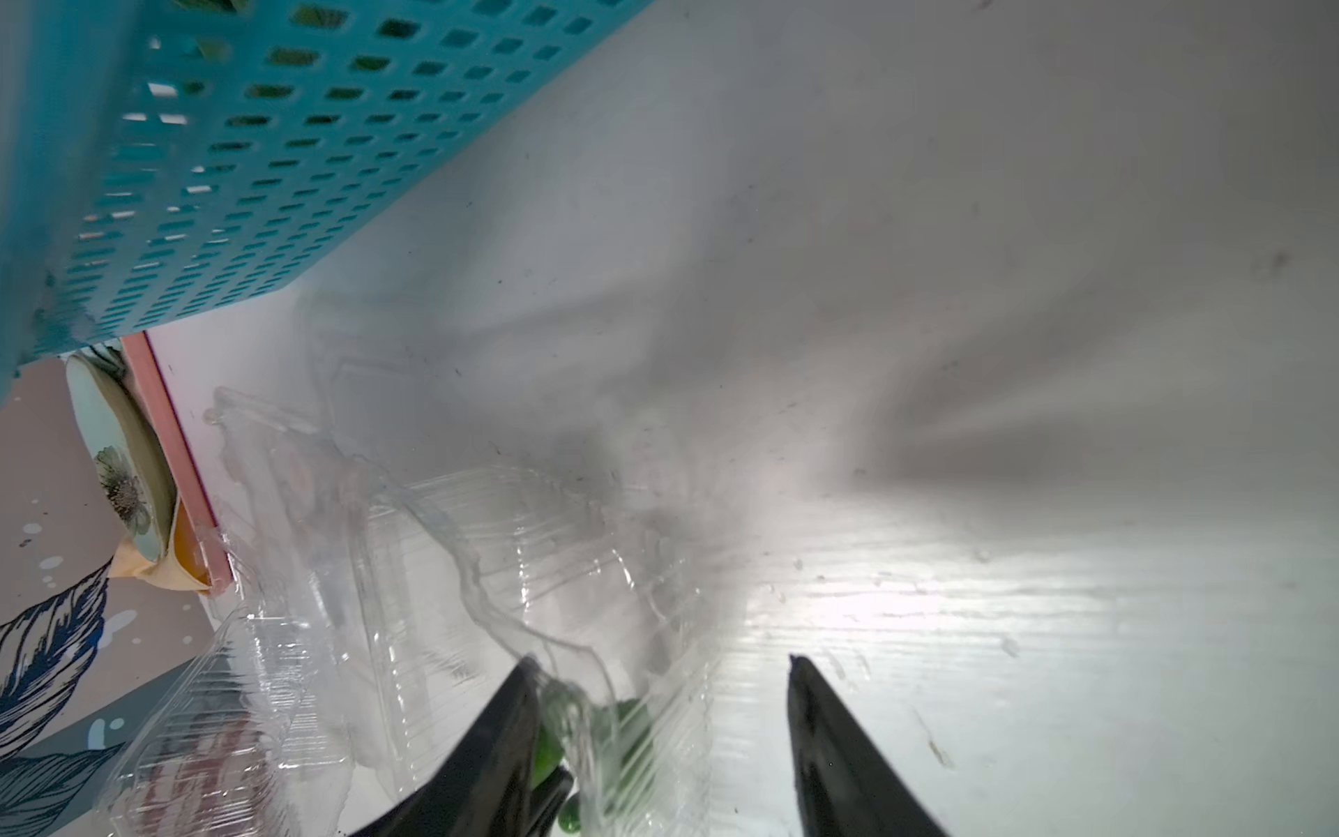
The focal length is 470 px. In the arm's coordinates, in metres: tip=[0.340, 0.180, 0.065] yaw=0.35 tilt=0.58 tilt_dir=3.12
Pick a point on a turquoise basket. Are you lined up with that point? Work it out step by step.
Turquoise basket: pixel (234, 126)
Where the gripper would land: (762, 555)
Offset right in the picture ≈ -0.093 m
Offset up in the picture ≈ 0.101 m
Picture right, in the arm's axes = (cos(yaw), sin(yaw)) = (cos(0.35), sin(0.35)) = (0.939, 0.343)
Picture up, in the arm's axes = (-sin(yaw), cos(yaw)) = (-0.343, 0.939)
Move = offset right * picture right + offset up * picture up = -0.093 * (0.939, 0.343) + 0.101 * (-0.343, 0.939) = (-0.122, 0.063) m
Target = tip + move = (0.340, 0.180) + (-0.122, 0.063) = (0.218, 0.243) m
Length of the move = sqrt((-0.122)^2 + 0.063^2) = 0.137 m
Lined up (within 0.02 m)? 0.137 >= 0.02, so no
